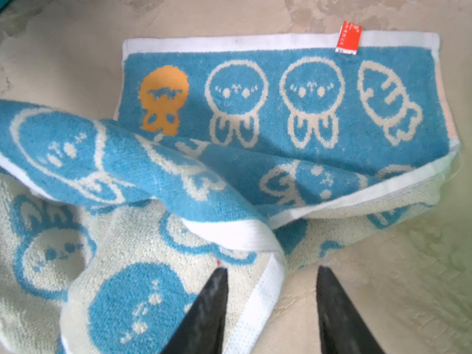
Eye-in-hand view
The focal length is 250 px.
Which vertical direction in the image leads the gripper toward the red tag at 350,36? up
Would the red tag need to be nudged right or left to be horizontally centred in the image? left
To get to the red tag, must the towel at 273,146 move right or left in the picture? right
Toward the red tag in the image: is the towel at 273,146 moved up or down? up
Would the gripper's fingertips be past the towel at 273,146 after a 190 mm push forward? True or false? true
